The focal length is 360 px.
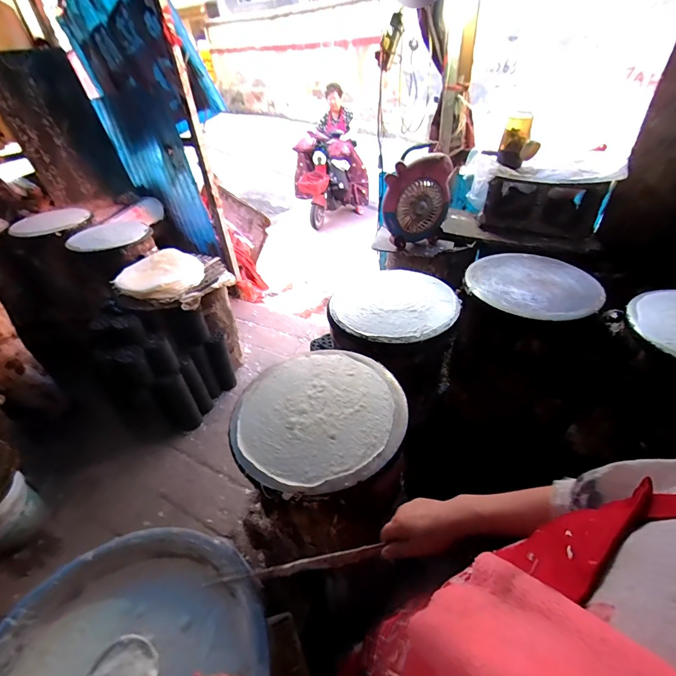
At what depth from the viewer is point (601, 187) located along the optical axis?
1268 millimetres

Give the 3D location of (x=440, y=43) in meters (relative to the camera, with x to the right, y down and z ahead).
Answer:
(0.369, -1.059, 1.283)

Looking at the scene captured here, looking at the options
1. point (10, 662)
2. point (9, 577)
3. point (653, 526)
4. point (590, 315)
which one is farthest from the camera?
point (9, 577)

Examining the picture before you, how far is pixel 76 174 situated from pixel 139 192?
1.145ft

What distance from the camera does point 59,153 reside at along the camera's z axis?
217.1 cm

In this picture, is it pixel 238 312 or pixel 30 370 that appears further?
pixel 238 312

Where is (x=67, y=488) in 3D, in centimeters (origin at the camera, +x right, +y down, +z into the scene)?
(-119.3, 66.1, 157.0)

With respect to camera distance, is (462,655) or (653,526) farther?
(653,526)

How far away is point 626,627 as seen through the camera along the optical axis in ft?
0.578

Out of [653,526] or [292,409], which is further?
[292,409]

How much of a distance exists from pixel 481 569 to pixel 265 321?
235.5 cm

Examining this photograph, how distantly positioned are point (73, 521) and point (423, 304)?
1670 millimetres

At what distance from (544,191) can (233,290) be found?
6.733ft

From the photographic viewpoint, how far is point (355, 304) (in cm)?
104.0

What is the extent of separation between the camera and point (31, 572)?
4.443 feet

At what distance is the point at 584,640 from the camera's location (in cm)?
16.5

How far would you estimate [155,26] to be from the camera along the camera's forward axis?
5.777 ft

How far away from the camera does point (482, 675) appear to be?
17.2 cm

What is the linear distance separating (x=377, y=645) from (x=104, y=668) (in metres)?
0.371

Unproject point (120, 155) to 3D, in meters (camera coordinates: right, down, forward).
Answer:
(-1.413, -1.187, 2.319)

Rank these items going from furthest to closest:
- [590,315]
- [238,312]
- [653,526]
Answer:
[238,312], [590,315], [653,526]

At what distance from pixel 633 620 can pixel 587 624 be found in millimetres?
27

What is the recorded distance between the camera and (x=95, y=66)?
2056mm
